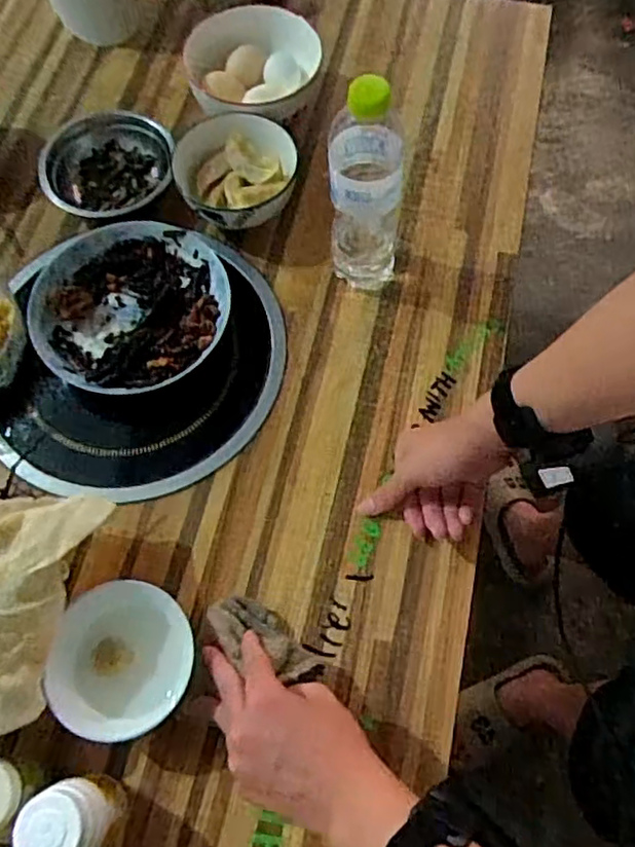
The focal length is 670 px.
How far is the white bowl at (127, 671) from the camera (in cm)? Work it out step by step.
Edge pixels: (119, 579), (118, 742)
Real span ≈ 13.2 cm
Span in the image = √((119 - 118)² + (742 - 579)²) = 163 px
Distance = focal length · real span / span in the image = 670 · 13.2 / 163 = 54.3 cm
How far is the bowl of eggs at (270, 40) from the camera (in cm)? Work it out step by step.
Edge pixels: (182, 61), (322, 61)
Real span ≈ 15.8 cm
Span in the image = 322 - 182 = 140 px
Distance = focal length · real span / span in the image = 670 · 15.8 / 140 = 75.6 cm
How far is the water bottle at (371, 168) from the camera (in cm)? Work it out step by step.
Edge pixels: (365, 74), (365, 290)
Real span ≈ 19.8 cm
Span in the image = 290 - 74 = 216 px
Distance = focal length · real span / span in the image = 670 · 19.8 / 216 = 61.4 cm
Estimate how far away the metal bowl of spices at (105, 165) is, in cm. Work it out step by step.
Edge pixels: (37, 167), (171, 167)
Real span ≈ 14.9 cm
Span in the image = 171 - 37 = 134 px
Distance = focal length · real span / span in the image = 670 · 14.9 / 134 = 74.5 cm
